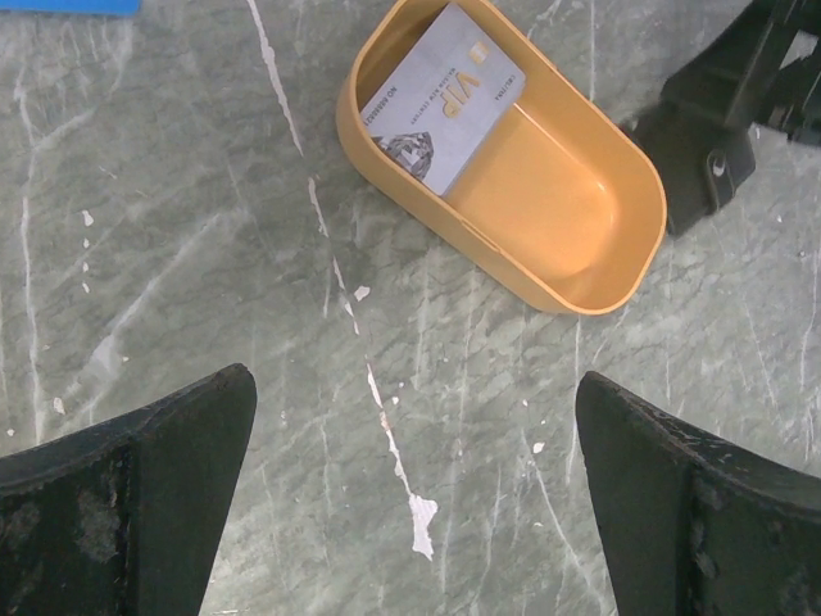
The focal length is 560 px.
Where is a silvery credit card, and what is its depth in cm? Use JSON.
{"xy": [450, 90], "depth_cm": 27.4}
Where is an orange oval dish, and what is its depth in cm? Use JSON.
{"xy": [552, 211], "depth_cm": 33.3}
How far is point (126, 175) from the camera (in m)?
0.249
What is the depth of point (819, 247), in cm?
43.9
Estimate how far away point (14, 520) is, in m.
0.064
